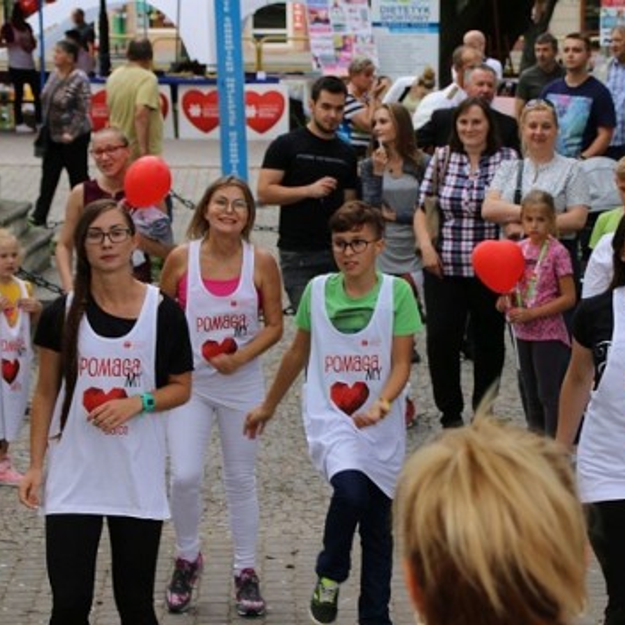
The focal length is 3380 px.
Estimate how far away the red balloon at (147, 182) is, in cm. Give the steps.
Edges: (146, 155), (146, 208)
Real span ≈ 22.5 cm
Apparent span = 208 - 155 = 53 px
Distance from the camera = focal length · real span / apparent span = 3380 · 22.5 / 53 = 1434.9 cm
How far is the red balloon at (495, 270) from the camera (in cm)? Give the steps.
Edges: (498, 239), (498, 295)
Real span ≈ 22.8 cm
Apparent span = 295 - 239 = 56 px
Distance from the camera = focal length · real span / apparent span = 3380 · 22.8 / 56 = 1376.1 cm
